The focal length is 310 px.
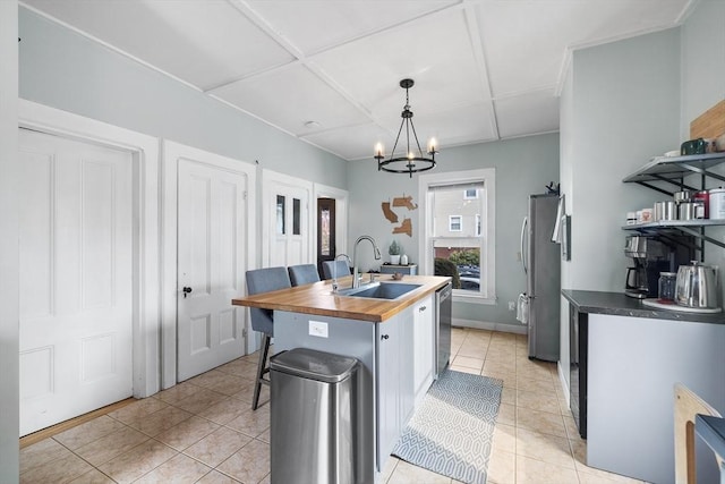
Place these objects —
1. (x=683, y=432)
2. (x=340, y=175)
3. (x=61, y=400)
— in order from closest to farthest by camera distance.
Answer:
(x=683, y=432), (x=61, y=400), (x=340, y=175)

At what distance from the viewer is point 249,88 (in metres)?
2.95

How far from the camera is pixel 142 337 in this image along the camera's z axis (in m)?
2.56

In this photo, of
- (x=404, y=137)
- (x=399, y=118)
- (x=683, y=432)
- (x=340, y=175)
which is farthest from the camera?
(x=340, y=175)

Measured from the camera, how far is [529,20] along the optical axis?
2051mm

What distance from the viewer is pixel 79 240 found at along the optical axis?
2277 mm

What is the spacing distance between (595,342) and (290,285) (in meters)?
2.34

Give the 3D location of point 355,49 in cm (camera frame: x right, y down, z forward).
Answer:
(-5, -143, 232)

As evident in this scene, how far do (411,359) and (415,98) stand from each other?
97.9 inches

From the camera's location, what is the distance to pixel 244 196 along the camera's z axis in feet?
11.4

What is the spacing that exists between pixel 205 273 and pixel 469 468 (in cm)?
271

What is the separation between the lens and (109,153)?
2439 millimetres

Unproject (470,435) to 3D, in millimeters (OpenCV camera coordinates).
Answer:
(712, 1275, 2057)

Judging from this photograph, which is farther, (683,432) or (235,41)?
(235,41)

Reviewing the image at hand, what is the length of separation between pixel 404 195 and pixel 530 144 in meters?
1.89

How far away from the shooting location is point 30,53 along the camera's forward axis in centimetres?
194

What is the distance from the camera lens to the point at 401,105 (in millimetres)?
3348

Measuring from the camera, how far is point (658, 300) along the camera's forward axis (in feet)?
6.00

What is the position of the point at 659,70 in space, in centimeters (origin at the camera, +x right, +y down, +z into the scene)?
(204, -117, 215)

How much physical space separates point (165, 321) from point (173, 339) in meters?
0.19

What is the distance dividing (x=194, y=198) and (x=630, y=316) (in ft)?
11.2

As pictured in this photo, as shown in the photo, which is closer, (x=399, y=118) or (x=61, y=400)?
(x=61, y=400)

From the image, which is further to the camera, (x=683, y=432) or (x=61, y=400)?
(x=61, y=400)
